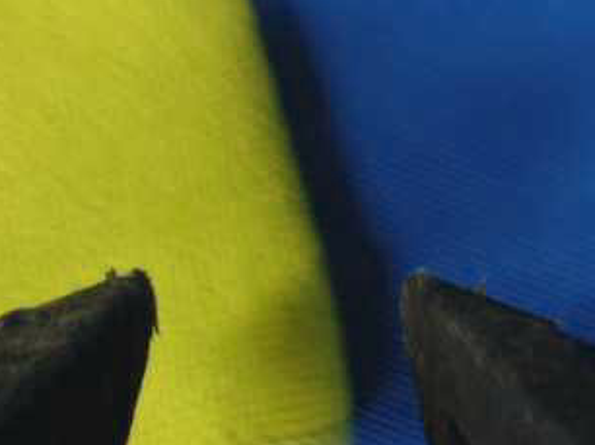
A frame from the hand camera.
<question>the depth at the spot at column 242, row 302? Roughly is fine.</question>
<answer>About 0.20 meters</answer>
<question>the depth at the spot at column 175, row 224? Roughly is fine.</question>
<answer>About 0.21 meters</answer>
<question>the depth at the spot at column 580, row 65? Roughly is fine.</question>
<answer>About 0.22 meters</answer>
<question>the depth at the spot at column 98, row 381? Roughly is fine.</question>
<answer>About 0.12 meters</answer>
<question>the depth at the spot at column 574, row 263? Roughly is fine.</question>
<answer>About 0.22 meters</answer>
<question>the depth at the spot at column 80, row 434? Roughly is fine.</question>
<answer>About 0.12 meters</answer>
